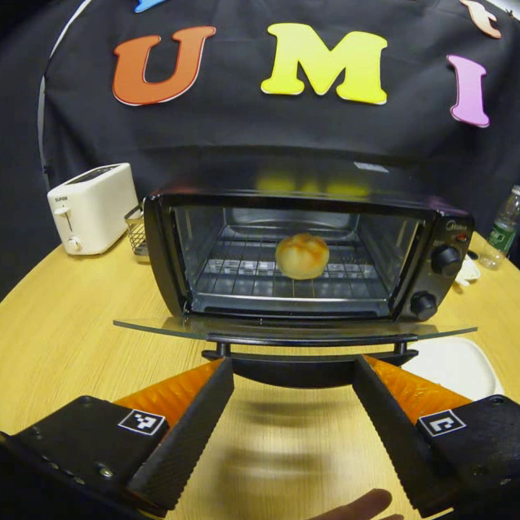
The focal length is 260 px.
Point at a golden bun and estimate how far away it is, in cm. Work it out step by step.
Pixel: (302, 255)
Opposite edges: (275, 256), (328, 256)
Span in pixels = 328 - 275 = 53 px
Physical span ~ 5.8 cm
Depth = focal length * physical span / span in pixels = 260 * 5.8 / 53 = 28.5 cm
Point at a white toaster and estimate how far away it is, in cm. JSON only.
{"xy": [92, 207], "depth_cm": 35.5}
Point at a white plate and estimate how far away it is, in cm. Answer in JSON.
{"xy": [457, 361], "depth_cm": 24.3}
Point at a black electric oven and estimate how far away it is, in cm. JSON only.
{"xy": [433, 234], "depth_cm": 21.0}
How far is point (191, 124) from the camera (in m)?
0.547
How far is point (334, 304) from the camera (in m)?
0.285
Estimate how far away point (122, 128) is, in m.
0.516
